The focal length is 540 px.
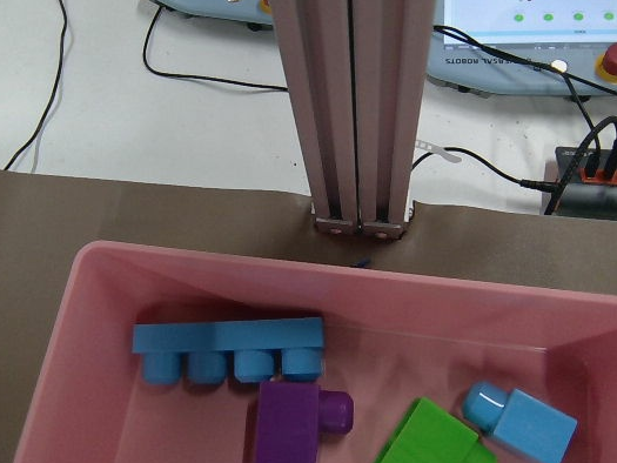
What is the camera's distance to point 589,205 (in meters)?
0.48

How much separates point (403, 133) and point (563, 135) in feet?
1.10

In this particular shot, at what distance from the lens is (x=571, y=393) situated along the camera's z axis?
1.156ft

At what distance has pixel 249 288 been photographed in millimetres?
341

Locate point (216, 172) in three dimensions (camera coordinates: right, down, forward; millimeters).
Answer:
(-96, -62, 565)

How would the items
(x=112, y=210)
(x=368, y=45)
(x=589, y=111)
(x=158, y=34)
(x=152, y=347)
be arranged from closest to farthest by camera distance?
1. (x=368, y=45)
2. (x=152, y=347)
3. (x=112, y=210)
4. (x=589, y=111)
5. (x=158, y=34)

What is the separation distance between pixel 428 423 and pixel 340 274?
11.2cm

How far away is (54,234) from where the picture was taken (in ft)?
1.44

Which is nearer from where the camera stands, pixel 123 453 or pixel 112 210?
pixel 123 453

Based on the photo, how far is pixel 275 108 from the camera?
0.59 m

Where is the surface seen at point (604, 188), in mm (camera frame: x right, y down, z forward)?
(257, -37, 480)

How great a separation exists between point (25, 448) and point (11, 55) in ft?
1.82

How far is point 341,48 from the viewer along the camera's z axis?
0.22m

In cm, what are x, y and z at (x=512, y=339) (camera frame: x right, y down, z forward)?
(13.2, 6.9, 35.3)

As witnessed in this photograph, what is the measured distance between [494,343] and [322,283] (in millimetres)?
136

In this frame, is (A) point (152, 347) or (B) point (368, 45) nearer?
(B) point (368, 45)

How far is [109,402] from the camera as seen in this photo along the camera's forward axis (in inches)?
13.84

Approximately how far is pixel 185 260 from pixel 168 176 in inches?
11.02

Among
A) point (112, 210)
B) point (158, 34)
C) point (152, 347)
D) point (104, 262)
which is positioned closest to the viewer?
point (104, 262)

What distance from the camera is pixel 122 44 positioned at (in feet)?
2.13

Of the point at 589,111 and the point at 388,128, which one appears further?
the point at 589,111

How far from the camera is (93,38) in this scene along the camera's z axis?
658mm

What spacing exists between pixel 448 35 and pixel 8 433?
0.52 m
